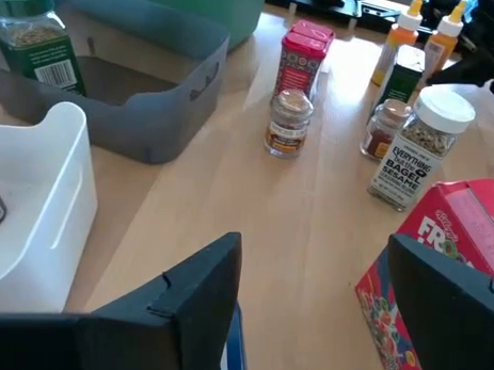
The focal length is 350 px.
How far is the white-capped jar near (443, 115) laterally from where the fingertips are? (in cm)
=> right by 10.9
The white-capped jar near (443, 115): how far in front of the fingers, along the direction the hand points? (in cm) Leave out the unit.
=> 16.1
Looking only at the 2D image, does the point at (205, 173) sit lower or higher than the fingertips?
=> higher
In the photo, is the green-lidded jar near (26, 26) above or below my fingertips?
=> above
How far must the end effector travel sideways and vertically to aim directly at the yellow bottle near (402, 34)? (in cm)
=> right by 14.0, then up by 8.9
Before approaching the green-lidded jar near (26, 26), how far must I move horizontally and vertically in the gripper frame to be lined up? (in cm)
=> left by 20.5, then up by 8.2
